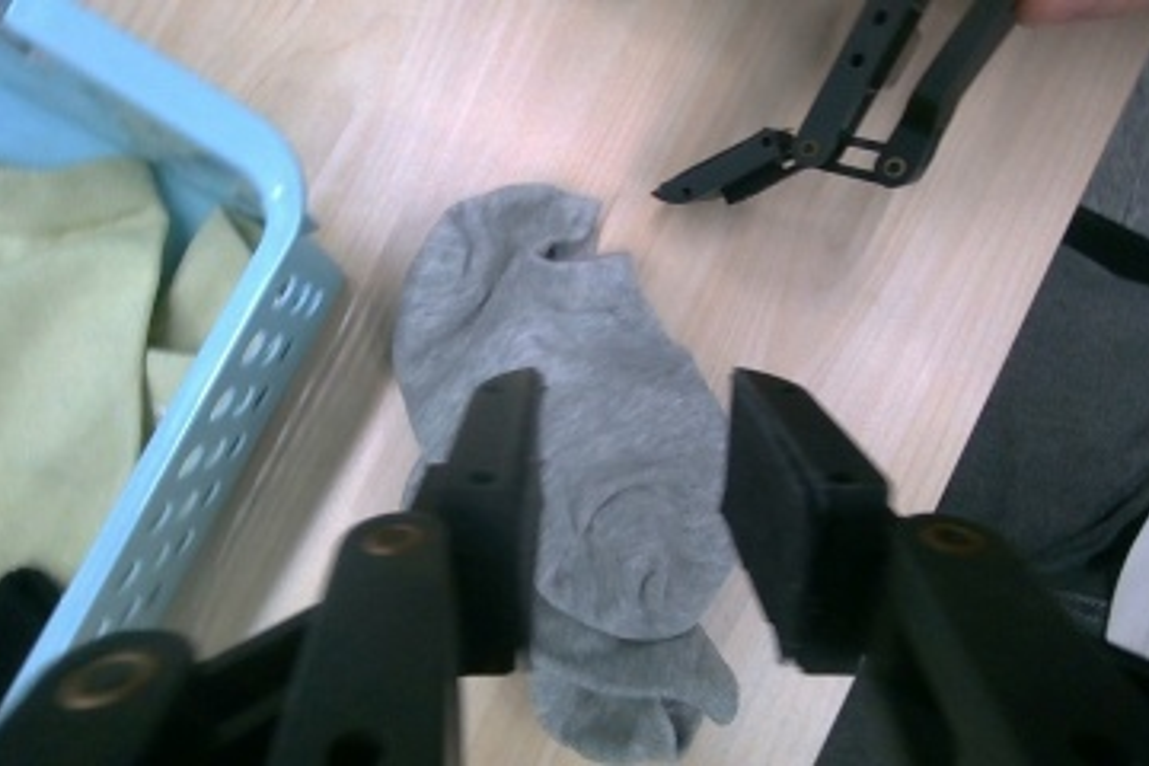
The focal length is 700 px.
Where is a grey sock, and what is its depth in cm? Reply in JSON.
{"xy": [518, 301], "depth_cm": 20.2}
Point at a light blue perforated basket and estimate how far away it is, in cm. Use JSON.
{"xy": [119, 103], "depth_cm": 13.9}
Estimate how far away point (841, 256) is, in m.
0.23
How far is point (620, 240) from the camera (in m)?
0.23
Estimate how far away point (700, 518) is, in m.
0.19
